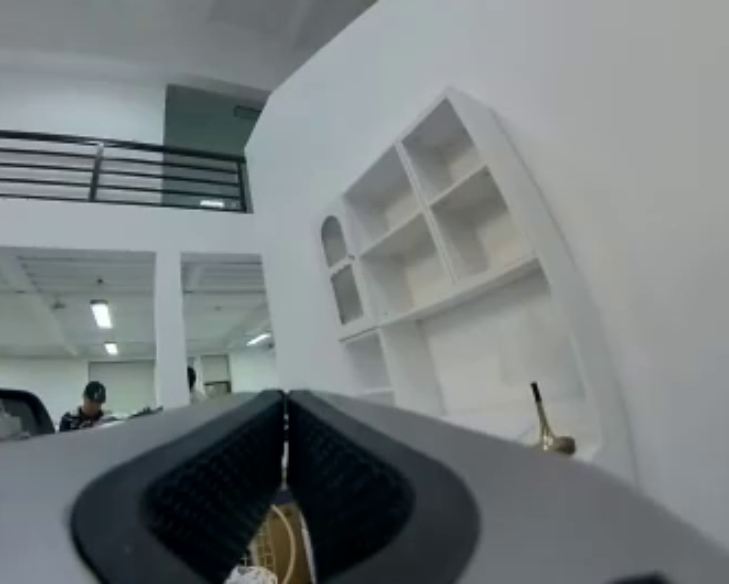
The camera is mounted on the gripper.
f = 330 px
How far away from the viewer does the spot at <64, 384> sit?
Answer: 4.487 m.
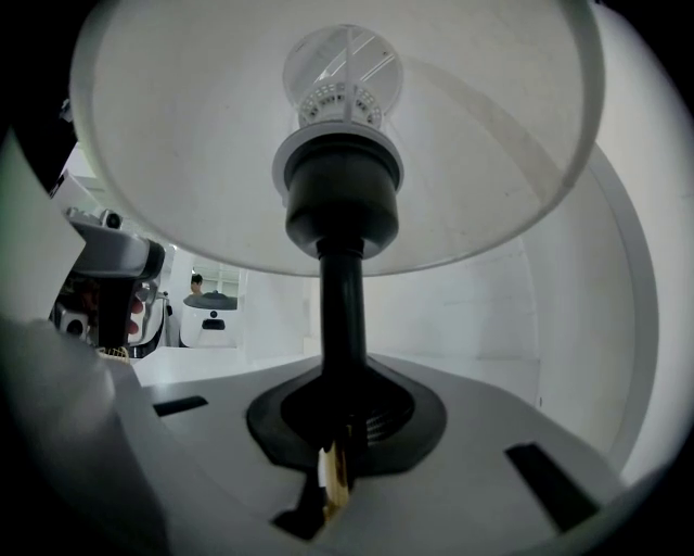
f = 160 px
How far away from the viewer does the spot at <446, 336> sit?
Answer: 0.265 m.
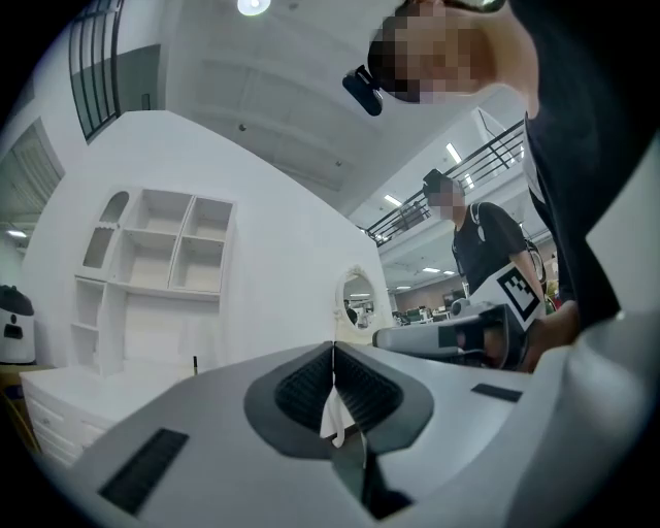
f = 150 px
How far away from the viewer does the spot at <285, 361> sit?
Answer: 0.075 m.
